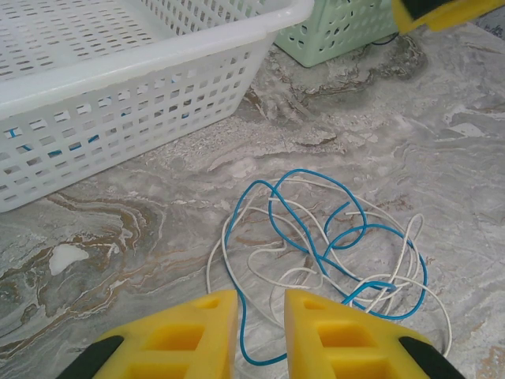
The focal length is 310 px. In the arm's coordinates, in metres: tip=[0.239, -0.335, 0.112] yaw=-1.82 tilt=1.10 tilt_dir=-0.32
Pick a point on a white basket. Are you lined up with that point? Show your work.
White basket: pixel (90, 102)
Spot straight below the gripper: (236, 357)
Offset right in the image ≈ -0.082 m
Offset up in the image ≈ 0.096 m
Image right, in the arm's axes = (cos(yaw), sin(yaw)) = (cos(-1.82), sin(-1.82)) = (-0.247, -0.969)
Image up, in the arm's axes = (-sin(yaw), cos(yaw)) = (0.969, -0.247)
Move = offset right × image right + offset up × image up = -0.082 × (-0.247, -0.969) + 0.096 × (0.969, -0.247) = (0.113, 0.056) m
Goal = tip + move = (0.239, -0.335) + (0.113, 0.056) = (0.352, -0.279) m
Length of the move = √(0.113² + 0.056²) = 0.126 m
Lined up (within 0.02 m)? 0.126 ≥ 0.02, so no
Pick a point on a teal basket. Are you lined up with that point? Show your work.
Teal basket: pixel (341, 25)
Spot straight below the gripper: (236, 357)
Offset right in the image ≈ 0.086 m
Offset up in the image ≈ 0.283 m
Image right, in the arm's axes = (cos(yaw), sin(yaw)) = (cos(-1.82), sin(-1.82)) = (-0.247, -0.969)
Image up, in the arm's axes = (-sin(yaw), cos(yaw)) = (0.969, -0.247)
Move = offset right × image right + offset up × image up = 0.086 × (-0.247, -0.969) + 0.283 × (0.969, -0.247) = (0.253, -0.153) m
Goal = tip + move = (0.239, -0.335) + (0.253, -0.153) = (0.492, -0.488) m
Length of the move = √(0.253² + (-0.153)²) = 0.296 m
Lined up (within 0.02 m)? 0.296 ≥ 0.02, so no
